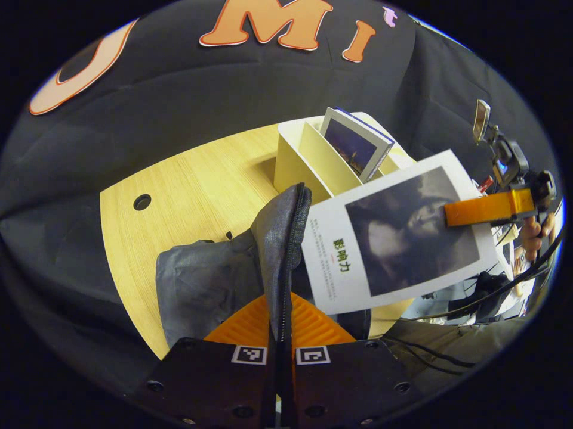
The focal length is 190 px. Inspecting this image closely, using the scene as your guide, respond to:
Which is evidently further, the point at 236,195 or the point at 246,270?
the point at 236,195

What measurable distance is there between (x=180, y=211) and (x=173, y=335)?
1.011ft

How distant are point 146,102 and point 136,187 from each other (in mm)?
269

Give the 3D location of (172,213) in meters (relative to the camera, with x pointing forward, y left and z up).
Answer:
(0.391, 0.266, 0.005)

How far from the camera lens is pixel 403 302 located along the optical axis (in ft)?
1.168

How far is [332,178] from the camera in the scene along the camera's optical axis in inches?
15.83

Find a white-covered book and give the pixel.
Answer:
(403,238)

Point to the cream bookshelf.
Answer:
[306,160]

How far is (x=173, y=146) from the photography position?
0.456 meters

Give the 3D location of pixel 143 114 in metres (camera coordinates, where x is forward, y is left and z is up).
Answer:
(0.309, 0.348, 0.287)

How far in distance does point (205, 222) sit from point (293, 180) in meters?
0.218

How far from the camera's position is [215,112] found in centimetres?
45.4

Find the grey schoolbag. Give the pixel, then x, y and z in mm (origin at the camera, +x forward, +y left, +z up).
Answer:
[211, 279], at (309, 135, -135)

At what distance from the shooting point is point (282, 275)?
11.3 centimetres

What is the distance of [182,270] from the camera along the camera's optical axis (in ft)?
0.985

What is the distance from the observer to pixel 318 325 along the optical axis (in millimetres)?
92

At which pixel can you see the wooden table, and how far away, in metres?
[181,190], 0.428 metres

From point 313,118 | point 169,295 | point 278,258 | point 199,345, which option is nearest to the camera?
point 199,345

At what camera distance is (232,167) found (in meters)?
0.498

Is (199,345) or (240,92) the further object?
(240,92)

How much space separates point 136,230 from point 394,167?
0.648 m
